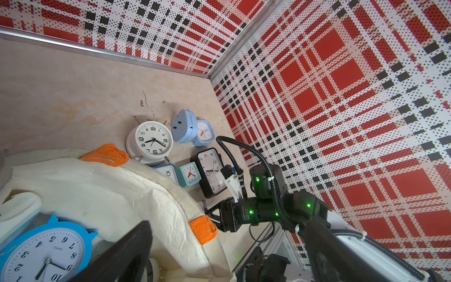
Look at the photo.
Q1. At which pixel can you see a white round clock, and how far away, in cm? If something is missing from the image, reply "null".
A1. (x=150, y=142), 43.2 cm

